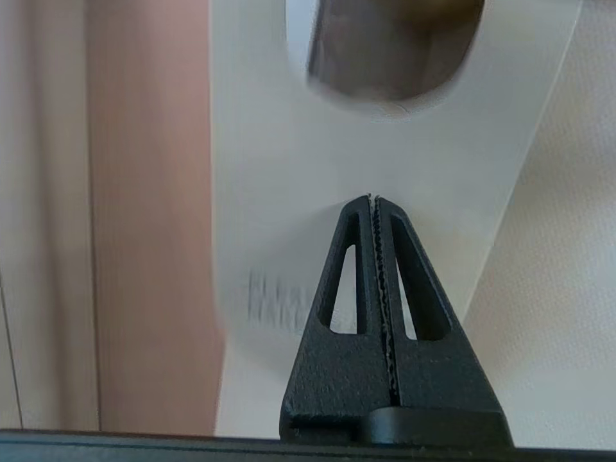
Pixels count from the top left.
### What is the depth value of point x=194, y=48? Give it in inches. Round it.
13

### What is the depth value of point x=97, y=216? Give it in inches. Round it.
20

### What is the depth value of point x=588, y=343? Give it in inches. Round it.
4

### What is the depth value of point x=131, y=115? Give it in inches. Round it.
16

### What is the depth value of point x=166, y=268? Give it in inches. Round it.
17

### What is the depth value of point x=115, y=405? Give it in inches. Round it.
24

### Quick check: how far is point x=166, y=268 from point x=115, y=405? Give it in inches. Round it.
12

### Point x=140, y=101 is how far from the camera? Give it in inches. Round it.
15

